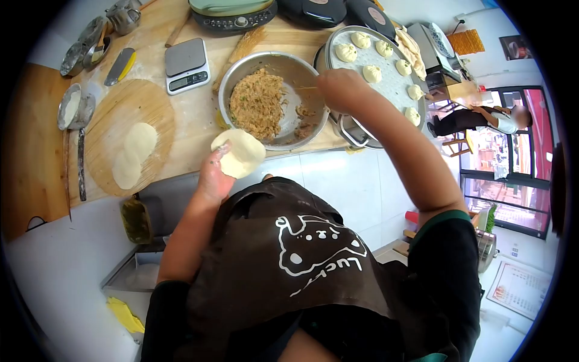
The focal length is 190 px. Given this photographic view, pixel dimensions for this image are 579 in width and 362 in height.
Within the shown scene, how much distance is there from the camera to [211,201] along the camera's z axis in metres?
0.350

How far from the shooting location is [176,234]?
1.044 ft

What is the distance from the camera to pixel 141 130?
0.391 metres

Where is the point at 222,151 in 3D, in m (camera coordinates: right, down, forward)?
(-0.120, -0.078, 0.355)

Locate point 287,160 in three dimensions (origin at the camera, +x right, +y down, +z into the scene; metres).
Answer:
(0.041, -0.216, 1.365)

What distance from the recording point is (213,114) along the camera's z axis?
1.505ft

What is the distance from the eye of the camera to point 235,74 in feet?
1.277

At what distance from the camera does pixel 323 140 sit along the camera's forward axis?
0.532 m

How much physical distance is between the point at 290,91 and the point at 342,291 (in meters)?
0.519

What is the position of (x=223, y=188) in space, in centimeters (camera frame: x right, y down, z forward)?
(-12.3, -0.3, 37.6)

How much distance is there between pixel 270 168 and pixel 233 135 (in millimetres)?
983

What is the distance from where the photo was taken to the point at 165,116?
15.94 inches

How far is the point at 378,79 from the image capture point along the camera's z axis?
43.4 cm

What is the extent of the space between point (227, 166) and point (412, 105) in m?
0.696

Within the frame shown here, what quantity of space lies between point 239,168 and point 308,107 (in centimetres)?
26.3

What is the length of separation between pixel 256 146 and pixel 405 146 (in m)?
0.282

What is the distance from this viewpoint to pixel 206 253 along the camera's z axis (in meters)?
0.208
